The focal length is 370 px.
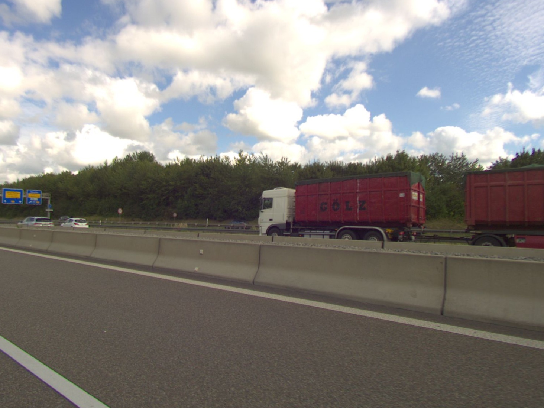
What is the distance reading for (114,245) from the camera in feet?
36.5

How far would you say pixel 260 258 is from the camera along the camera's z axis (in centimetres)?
768

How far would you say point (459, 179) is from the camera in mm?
18352

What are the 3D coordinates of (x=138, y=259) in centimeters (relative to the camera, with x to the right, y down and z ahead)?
(-378, 153, 1017)

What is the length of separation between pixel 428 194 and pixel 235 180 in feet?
165

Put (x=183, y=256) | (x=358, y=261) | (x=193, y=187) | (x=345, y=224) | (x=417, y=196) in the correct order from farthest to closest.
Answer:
(x=193, y=187), (x=345, y=224), (x=417, y=196), (x=183, y=256), (x=358, y=261)

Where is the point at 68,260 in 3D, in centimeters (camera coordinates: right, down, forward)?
(-682, 184, 1183)

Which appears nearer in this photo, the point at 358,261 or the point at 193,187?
the point at 358,261

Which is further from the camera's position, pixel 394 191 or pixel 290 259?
pixel 394 191

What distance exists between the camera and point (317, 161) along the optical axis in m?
57.7

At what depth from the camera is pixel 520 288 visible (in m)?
5.16

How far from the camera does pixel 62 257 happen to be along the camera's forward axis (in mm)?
12398

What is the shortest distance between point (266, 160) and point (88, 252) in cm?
5059

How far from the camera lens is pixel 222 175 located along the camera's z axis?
67.7 metres

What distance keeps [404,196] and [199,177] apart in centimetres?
5770

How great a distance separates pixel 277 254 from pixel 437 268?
295 centimetres

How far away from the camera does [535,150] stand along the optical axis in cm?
4145

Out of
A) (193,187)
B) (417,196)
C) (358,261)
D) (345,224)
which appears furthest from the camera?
(193,187)

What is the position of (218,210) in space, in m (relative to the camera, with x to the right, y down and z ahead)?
(-9.73, 1.13, 66.39)

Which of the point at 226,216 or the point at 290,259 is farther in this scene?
the point at 226,216

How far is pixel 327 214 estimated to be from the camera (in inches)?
829

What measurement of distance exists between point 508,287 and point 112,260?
384 inches

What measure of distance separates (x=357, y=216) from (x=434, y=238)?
3.74m
